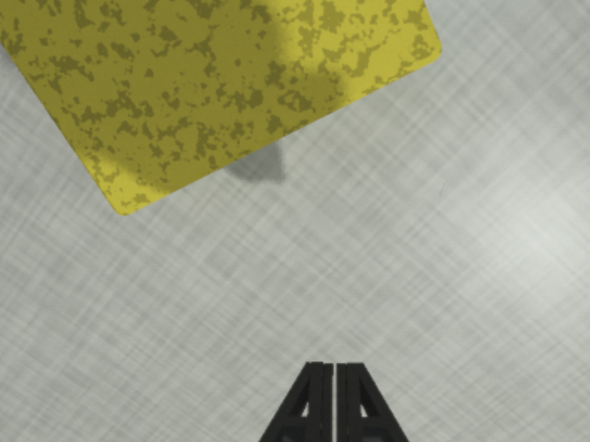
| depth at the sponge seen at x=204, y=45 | 5.1 inches |
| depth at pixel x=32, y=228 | 7.6 inches |
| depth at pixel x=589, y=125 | 6.1 inches |
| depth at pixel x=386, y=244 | 7.0 inches |
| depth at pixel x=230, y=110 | 5.3 inches |
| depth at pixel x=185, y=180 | 5.7 inches |
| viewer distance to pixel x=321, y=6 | 4.8 inches |
